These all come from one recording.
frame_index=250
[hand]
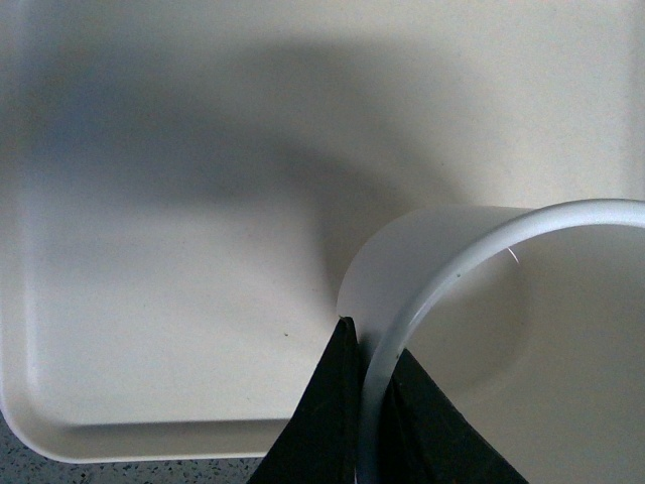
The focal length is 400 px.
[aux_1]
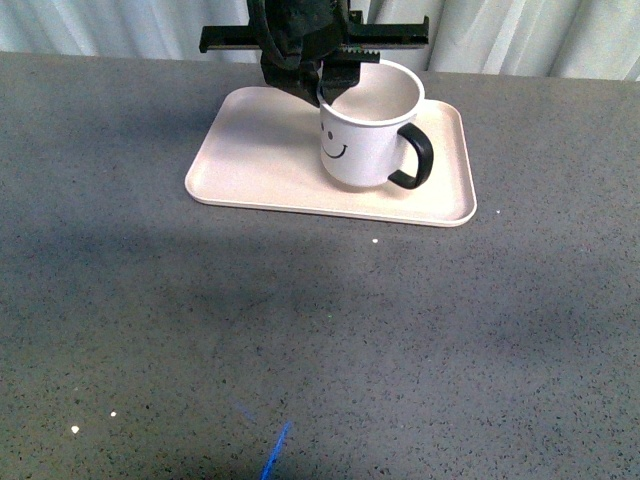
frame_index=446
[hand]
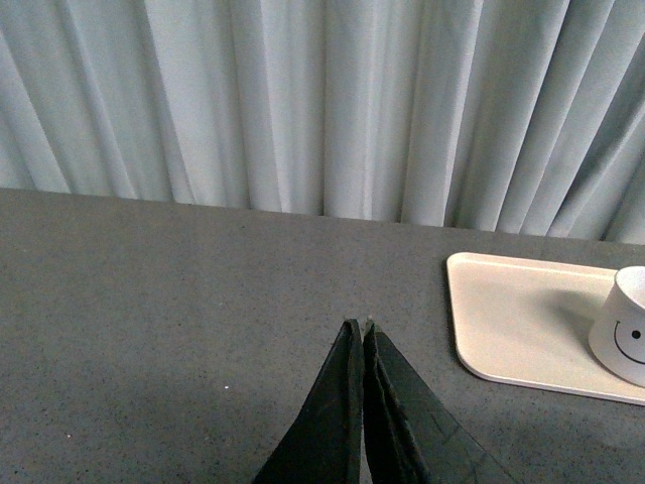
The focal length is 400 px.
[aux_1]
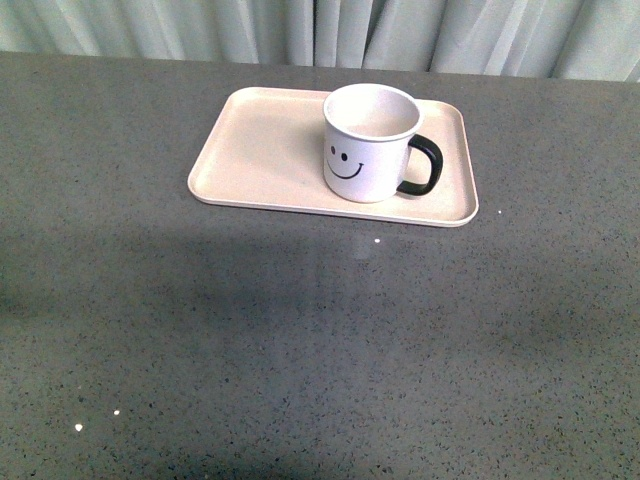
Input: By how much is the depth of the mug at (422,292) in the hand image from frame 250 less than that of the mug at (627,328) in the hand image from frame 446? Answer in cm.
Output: 30.5 cm.
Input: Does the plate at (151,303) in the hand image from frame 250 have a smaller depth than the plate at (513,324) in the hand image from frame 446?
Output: Yep.
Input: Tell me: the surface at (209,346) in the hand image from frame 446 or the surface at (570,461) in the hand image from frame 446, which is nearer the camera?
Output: The surface at (570,461) in the hand image from frame 446.
